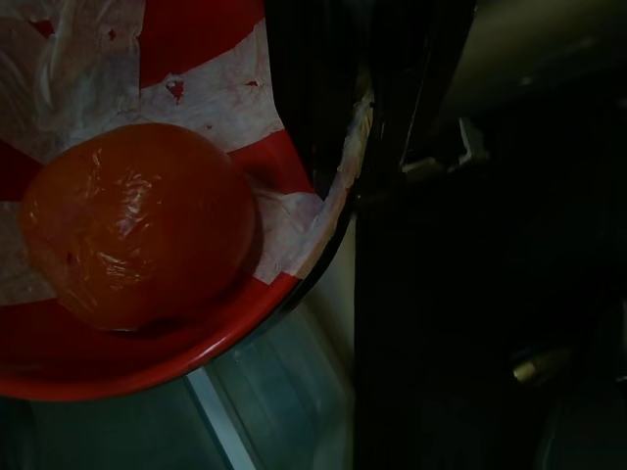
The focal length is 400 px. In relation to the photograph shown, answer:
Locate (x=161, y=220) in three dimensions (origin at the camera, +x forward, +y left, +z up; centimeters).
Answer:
(9.1, 3.5, 0.2)

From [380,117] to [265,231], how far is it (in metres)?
0.061

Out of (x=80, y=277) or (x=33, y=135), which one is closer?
(x=80, y=277)

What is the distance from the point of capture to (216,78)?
0.144 metres

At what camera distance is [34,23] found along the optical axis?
14.0cm

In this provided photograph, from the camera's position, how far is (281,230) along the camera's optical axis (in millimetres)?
118

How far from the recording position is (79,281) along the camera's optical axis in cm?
9.3

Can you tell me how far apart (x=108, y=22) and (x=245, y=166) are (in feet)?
0.245

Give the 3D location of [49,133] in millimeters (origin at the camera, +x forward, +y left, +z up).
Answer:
(145, 97, 36)

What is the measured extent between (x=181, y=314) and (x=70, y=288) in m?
0.027

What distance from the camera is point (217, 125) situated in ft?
0.464

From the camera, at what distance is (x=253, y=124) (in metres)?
0.136

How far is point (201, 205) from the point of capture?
9.7 cm

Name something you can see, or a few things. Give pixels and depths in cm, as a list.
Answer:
- wrapped tomato (136,224): 8.9 cm

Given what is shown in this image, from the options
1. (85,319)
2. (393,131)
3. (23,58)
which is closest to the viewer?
(393,131)

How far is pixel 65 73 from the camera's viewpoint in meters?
0.144

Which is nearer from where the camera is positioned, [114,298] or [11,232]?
[114,298]
